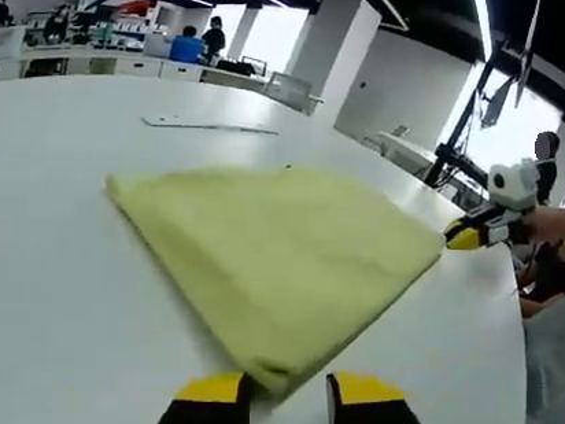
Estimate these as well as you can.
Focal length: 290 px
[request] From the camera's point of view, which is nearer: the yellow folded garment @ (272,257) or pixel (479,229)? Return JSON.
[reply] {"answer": "yellow folded garment @ (272,257)"}
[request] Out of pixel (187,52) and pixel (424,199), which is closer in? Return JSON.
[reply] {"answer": "pixel (424,199)"}
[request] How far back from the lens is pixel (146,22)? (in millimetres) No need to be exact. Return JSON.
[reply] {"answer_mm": 4245}
